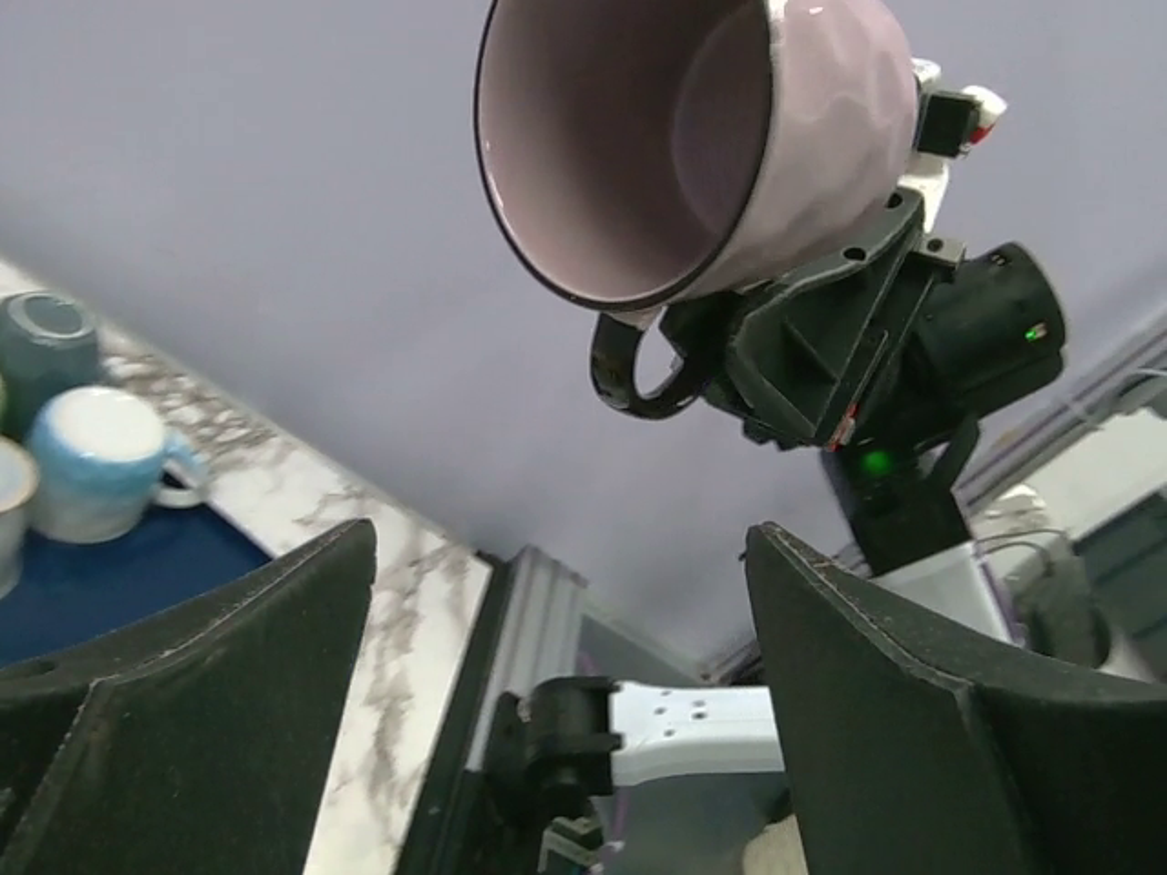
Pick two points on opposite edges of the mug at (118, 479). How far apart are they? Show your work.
Physical size: about 11.3 cm
Endpoints: (114, 389), (121, 534)
Size in the image = sqrt((121 - 114)^2 + (534 - 389)^2) = 145 px
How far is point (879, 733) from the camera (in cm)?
8.2
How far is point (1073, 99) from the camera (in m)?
0.552
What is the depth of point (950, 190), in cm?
59.3
